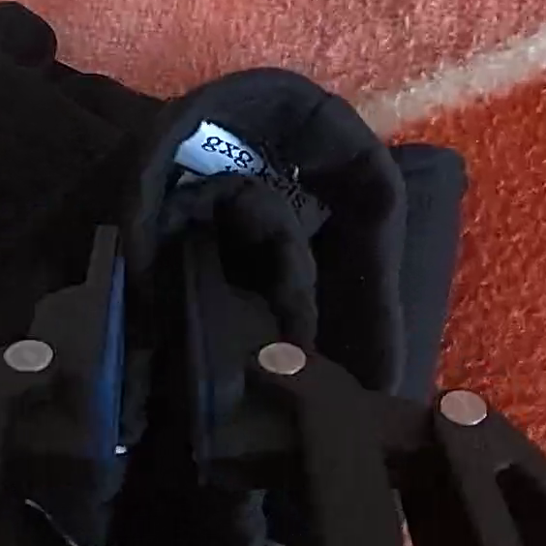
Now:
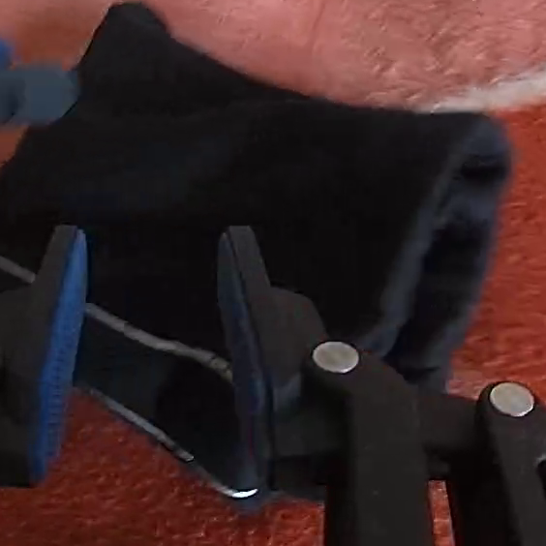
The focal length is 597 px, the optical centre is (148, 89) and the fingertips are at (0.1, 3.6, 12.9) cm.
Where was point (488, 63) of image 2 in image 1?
[461, 28]
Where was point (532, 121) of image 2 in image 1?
[527, 111]
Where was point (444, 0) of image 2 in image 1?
out of view
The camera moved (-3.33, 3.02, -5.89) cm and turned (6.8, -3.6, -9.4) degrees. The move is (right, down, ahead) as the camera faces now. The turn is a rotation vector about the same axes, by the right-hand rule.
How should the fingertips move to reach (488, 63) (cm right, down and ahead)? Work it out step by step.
Match in image 1: (461, 28)
Lens distortion: large, but it has little effect on this depth
Without the rotation = (461, 28) rotated by (-6.8, 3.6, 9.4) degrees = (511, 155)
Disparity in y = 155 - 63 = 92 px
Pixels from centre = 155 - 89 = 66 px
Depth = (focal length * move down - pixels from centre * move ahead) / disparity = (597 * 3.02 - 66 * (-5.89)) / 92 = (1802.94 - (-388.74)) / 92 = 2191.68 / 92 = 23.8 cm
Right of the camera: about 15.3 cm
Down from the camera: about -1.2 cm
From the fingertips = (right, down, depth) - fingertips = (15.3, -1.2, 23.8) - (0.1, 3.6, 12.9) = (15.2, -4.8, 10.9) cm
Between the fingers? no
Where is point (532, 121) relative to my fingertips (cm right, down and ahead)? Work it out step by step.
Match in image 1: (527, 111)
Lens distortion: large, but it has little effect on this depth
Without the rotation = (527, 111) rotated by (-6.8, 3.6, 9.4) degrees = (574, 254)
Disparity in y = 254 - 121 = 133 px
Pixels from centre = 254 - 89 = 165 px
Depth = (focal length * move down - pixels from centre * move ahead) / disparity = (597 * 3.02 - 165 * (-5.89)) / 133 = (1802.94 - (-971.85)) / 133 = 2774.79 / 133 = 20.9 cm
Right of the camera: about 15.9 cm
Down from the camera: about 1.3 cm
From the fingertips = (right, down, depth) - fingertips = (15.9, 1.3, 20.9) - (0.1, 3.6, 12.9) = (15.8, -2.3, 8.0) cm
Between the fingers? no
